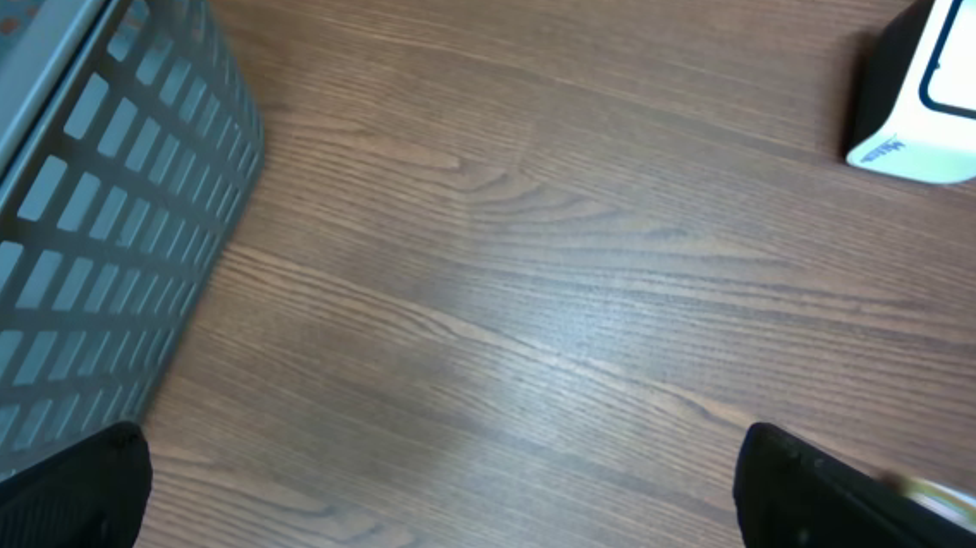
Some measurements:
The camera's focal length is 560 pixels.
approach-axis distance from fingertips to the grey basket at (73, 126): 5.8 in
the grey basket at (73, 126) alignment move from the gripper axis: 5.6 in to the left; 0.9 in up
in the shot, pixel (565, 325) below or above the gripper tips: above
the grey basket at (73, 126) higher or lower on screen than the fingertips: higher
